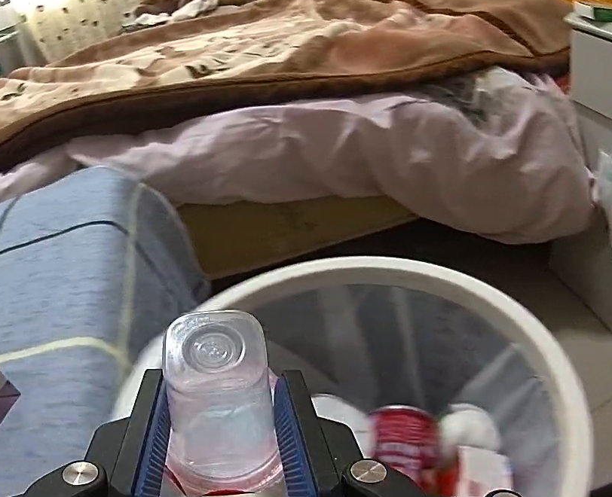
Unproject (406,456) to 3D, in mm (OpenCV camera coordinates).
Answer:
(56, 106, 222)

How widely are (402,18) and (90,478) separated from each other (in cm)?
111.1

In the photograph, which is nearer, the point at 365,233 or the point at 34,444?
the point at 34,444

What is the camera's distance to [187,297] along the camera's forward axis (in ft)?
1.653

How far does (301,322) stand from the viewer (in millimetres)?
309

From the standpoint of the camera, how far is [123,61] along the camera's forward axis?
1347mm

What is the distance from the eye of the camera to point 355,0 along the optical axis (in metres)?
1.368

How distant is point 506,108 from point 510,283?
1.370 ft

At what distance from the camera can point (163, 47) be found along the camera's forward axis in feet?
4.938

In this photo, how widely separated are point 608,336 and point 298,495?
989 mm

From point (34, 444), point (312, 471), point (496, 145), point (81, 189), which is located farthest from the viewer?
point (496, 145)

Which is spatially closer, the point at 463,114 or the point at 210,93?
the point at 210,93

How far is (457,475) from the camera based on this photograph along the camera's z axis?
0.210m

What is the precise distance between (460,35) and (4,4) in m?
2.557

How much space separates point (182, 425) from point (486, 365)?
211 millimetres

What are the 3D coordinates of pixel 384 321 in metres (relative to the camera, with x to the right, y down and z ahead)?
(0.053, 0.048, 0.308)

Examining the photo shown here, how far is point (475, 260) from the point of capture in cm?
104.3

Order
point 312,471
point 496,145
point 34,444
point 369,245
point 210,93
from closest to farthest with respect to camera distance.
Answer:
point 312,471 → point 34,444 → point 210,93 → point 496,145 → point 369,245

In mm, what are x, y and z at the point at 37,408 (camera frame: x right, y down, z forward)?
(-151, 92, 223)

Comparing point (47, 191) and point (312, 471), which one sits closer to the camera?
point (312, 471)

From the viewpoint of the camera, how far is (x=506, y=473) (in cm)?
21.3

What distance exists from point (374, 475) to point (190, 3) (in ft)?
8.452

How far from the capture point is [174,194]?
2.090 feet
